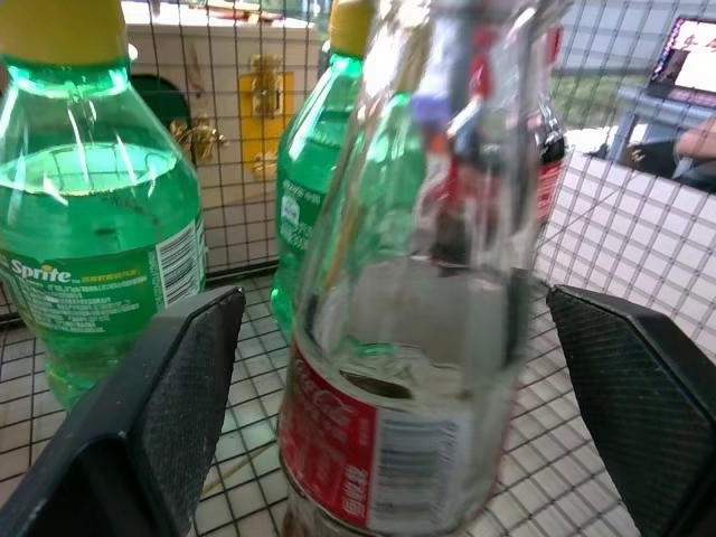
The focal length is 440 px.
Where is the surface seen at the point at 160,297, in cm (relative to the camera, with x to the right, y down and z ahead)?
(-6.4, 1.0, 14.0)

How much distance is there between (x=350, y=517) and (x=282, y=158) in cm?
13.5

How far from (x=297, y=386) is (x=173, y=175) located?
8.6 cm

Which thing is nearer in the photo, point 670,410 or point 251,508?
point 670,410

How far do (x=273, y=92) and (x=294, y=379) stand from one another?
291 mm

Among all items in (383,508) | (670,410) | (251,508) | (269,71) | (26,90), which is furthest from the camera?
(269,71)

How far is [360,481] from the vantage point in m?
0.083

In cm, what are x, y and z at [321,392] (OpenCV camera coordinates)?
(-0.7, 2.3, 8.2)

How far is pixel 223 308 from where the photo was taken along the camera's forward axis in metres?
0.085

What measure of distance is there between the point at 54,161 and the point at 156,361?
0.084 meters

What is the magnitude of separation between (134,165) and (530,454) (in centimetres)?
20.4

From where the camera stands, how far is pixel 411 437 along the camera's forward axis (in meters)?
0.077

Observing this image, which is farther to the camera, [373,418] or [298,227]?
[298,227]

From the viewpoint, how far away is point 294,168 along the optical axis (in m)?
0.173

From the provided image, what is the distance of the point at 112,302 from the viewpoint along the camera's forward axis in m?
0.131

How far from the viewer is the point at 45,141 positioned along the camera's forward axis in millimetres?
115

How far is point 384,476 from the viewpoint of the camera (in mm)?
80

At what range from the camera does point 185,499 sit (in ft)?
0.217

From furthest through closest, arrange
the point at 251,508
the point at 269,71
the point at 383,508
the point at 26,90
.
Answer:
the point at 269,71
the point at 251,508
the point at 26,90
the point at 383,508

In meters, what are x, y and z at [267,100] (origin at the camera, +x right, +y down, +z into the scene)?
(-0.069, -0.125, 0.329)

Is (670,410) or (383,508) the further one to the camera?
(383,508)

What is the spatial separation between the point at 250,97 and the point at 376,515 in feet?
1.005

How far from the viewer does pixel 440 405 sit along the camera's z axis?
3.02 inches
